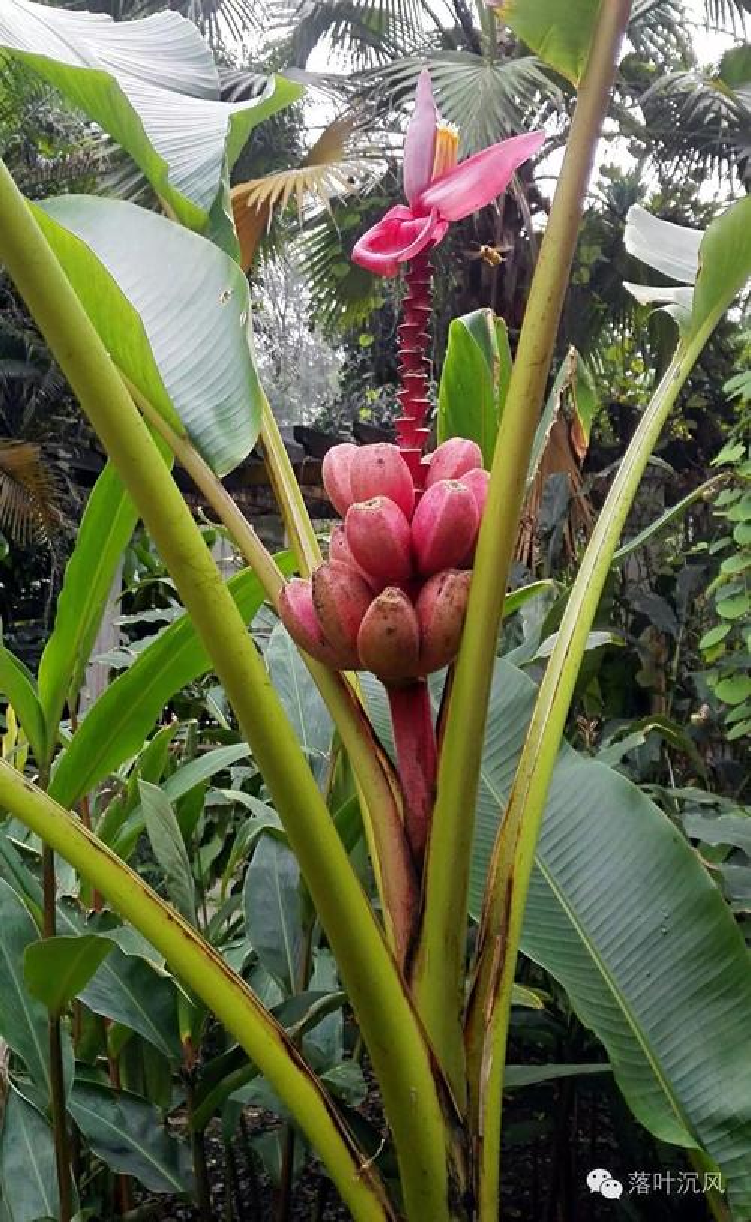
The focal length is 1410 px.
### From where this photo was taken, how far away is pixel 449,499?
715 mm

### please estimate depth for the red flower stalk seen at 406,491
746 mm

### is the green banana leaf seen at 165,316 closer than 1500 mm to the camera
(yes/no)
yes

